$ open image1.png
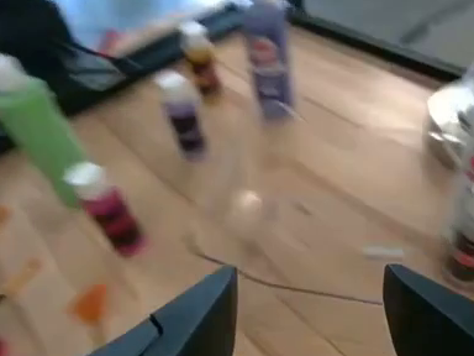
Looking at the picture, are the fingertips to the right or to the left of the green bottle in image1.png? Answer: right
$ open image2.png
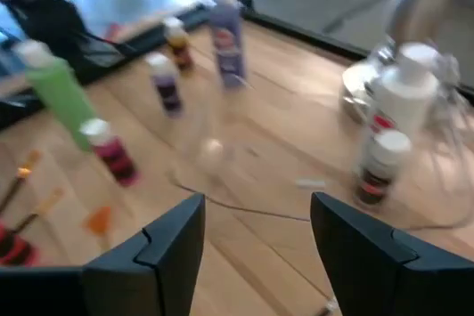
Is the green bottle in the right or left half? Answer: left
